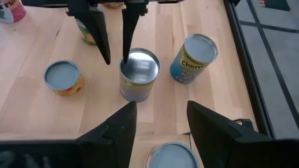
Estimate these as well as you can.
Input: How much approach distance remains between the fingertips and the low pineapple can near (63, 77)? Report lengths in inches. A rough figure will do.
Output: 7in.
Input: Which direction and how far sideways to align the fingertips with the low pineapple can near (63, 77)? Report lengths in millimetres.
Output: Left: 176mm.
